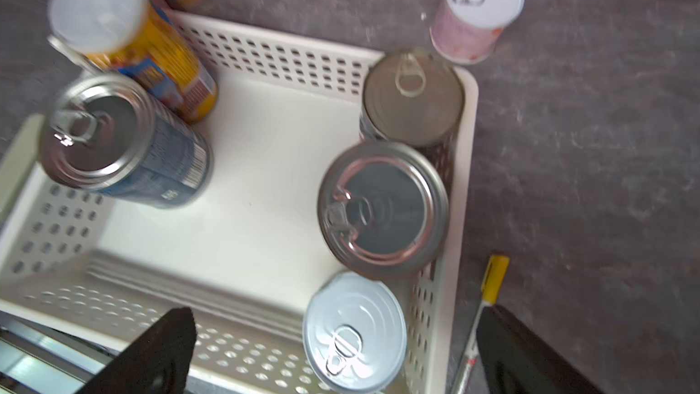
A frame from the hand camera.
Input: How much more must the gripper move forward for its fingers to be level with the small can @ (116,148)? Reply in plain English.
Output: Along the gripper's pointing direction, the small can @ (116,148) lies ahead of the fingertips by 14 cm.
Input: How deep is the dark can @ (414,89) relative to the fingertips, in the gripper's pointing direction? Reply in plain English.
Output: To be level with the dark can @ (414,89), the gripper must still advance 16 cm.
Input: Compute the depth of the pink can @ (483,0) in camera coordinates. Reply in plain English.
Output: From the lens, the pink can @ (483,0) is about 30 cm away.
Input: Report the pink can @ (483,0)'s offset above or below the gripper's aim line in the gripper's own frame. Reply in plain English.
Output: The up/down offset of the pink can @ (483,0) from the tool axis, in the tool frame, is 8 cm up.
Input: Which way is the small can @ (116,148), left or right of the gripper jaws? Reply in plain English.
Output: The lateral correction needed for the small can @ (116,148) is to the left.
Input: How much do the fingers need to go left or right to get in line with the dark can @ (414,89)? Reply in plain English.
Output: For the fingers to line up with the dark can @ (414,89), the hand should shift 6 cm to the right.
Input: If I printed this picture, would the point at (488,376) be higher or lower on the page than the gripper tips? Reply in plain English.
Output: The point at (488,376) is lower in the picture.
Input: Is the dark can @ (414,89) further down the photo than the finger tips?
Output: No.
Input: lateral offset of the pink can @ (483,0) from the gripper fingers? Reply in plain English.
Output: Taken left-right from the claw, the pink can @ (483,0) is located 15 cm to the right.
